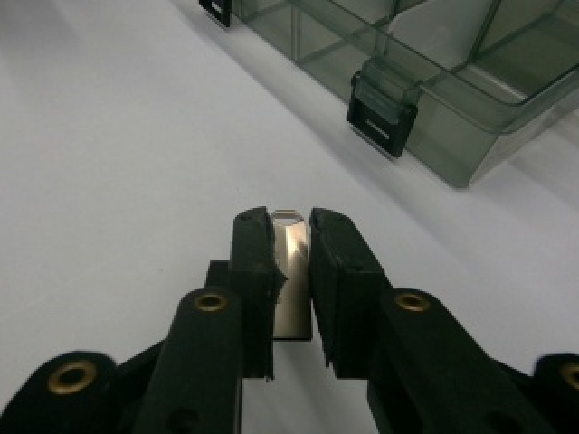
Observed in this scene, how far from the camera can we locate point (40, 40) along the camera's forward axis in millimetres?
204

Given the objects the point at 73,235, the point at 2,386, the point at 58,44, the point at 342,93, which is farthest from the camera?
the point at 58,44

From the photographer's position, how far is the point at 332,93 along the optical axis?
17.8 cm

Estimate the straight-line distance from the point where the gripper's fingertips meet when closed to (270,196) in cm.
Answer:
3.8

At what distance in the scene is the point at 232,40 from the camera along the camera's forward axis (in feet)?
0.66

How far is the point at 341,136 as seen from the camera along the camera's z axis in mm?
164

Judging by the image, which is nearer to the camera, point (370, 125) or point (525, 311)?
point (525, 311)

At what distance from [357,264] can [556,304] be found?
8.8cm

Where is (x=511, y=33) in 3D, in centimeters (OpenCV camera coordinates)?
(9.0, -7.5, 16.7)

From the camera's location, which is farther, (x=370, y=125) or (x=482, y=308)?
(x=370, y=125)

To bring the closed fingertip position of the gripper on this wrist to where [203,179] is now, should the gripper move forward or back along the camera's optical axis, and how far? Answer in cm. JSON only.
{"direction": "forward", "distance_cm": 3.9}

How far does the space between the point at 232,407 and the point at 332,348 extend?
0.04 m

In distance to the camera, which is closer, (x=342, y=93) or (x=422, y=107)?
(x=422, y=107)

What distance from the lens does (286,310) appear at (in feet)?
0.29

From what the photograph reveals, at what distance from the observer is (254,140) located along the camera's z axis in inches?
6.43

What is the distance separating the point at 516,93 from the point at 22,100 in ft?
0.74

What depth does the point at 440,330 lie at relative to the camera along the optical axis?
0.06m

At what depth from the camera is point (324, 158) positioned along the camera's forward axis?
0.16m

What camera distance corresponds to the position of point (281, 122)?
169mm

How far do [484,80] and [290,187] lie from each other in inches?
4.08

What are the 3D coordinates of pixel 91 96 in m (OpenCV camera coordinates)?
(-0.094, -0.057, 0.179)

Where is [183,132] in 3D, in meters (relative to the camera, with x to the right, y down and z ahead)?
(-0.046, -0.036, 0.166)

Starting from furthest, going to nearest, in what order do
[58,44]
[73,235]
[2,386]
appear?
[58,44] → [73,235] → [2,386]

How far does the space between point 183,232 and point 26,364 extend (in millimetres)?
63

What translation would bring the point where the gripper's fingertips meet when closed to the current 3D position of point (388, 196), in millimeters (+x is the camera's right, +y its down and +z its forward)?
(37, -14, 35)

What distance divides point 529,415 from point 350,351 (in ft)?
0.11

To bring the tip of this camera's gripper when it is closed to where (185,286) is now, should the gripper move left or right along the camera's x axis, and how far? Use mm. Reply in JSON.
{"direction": "left", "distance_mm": 34}
